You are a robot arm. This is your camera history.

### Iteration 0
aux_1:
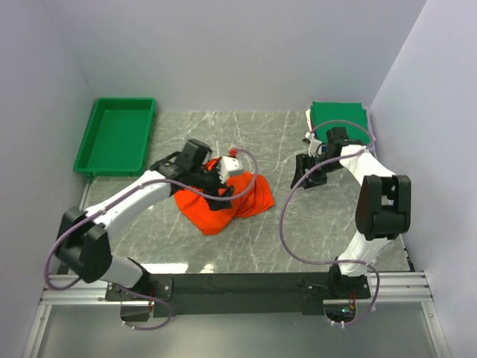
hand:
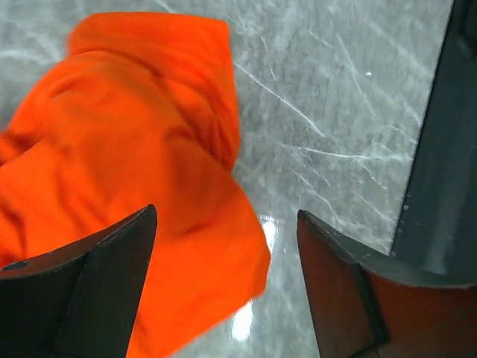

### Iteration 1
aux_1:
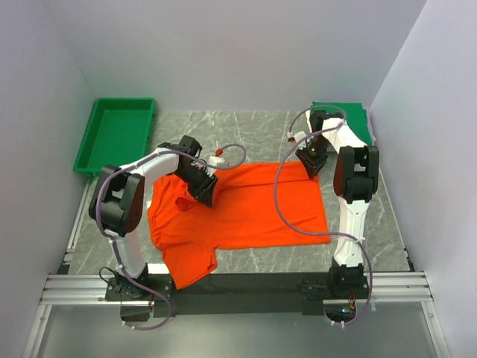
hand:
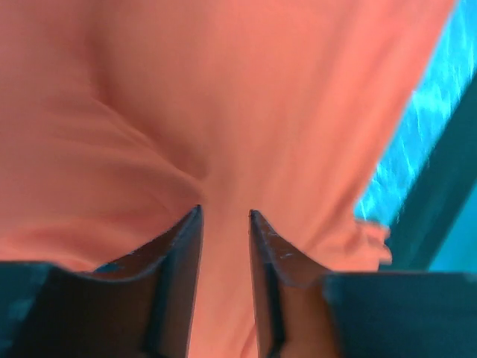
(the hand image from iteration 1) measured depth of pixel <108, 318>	48 millimeters
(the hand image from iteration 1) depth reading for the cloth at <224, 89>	172 millimeters
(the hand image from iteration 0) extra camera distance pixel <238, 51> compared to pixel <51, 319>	225 millimeters
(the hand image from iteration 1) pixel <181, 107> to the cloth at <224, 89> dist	28 millimeters
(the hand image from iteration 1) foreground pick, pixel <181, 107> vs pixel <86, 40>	pixel <86, 40>
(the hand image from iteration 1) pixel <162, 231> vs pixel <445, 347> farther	pixel <162, 231>
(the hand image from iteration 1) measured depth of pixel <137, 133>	157 millimeters
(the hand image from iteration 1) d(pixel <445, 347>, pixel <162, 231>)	170 millimeters
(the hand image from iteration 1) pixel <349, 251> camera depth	284 millimeters
